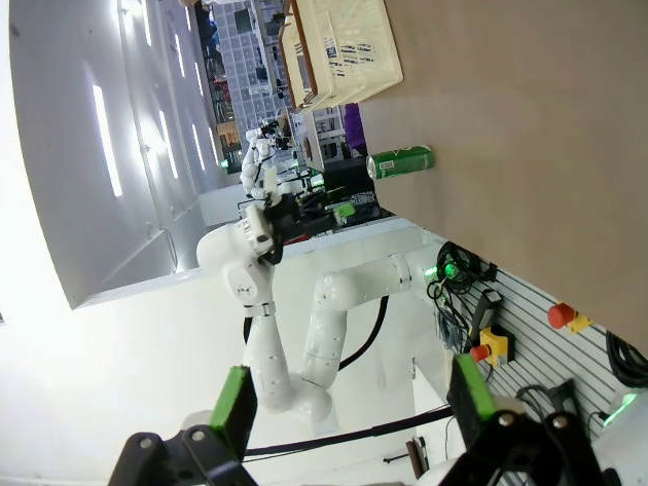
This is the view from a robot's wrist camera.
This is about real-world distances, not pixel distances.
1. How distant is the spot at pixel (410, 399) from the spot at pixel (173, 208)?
3.88 m
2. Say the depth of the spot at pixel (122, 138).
3.27 m
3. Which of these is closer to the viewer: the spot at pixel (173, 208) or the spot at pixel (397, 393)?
the spot at pixel (397, 393)
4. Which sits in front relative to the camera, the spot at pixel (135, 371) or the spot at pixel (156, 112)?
the spot at pixel (135, 371)
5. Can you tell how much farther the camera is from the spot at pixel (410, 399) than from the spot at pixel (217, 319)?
0.39 m
